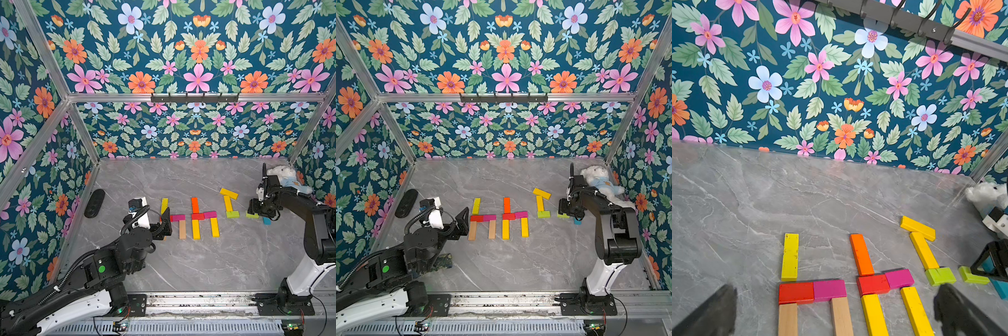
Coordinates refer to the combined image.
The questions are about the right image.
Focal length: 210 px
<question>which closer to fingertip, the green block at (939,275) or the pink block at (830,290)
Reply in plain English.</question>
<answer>Go with the pink block.</answer>
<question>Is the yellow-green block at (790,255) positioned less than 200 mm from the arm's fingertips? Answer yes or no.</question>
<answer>no</answer>
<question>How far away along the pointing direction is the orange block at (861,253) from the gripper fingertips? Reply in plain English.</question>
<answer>267 mm forward.</answer>
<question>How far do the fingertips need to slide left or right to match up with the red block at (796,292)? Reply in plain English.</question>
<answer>Around 78 mm left.</answer>
